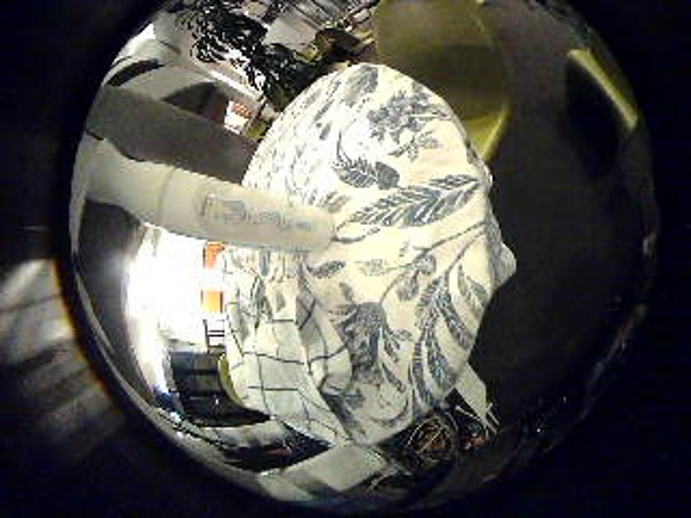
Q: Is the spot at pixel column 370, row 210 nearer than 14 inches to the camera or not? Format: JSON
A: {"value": true}
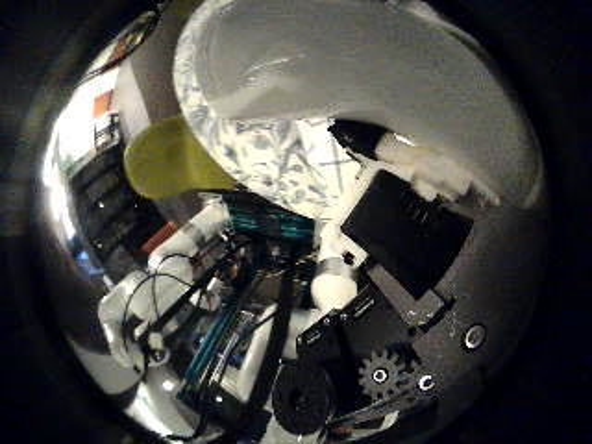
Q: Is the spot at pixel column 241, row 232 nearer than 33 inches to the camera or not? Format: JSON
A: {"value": true}
